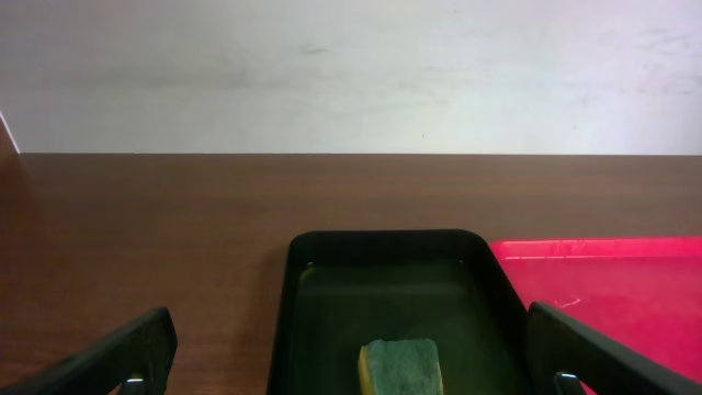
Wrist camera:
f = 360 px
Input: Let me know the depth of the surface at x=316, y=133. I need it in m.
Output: 0.615 m.
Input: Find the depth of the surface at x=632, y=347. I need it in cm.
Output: 28.6 cm.
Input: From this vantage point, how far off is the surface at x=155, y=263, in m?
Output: 0.359 m.
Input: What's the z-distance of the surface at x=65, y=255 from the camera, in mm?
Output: 368 mm.
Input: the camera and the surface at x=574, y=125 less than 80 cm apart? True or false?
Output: True.
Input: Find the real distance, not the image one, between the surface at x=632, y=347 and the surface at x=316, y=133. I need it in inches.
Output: 19.5 in.
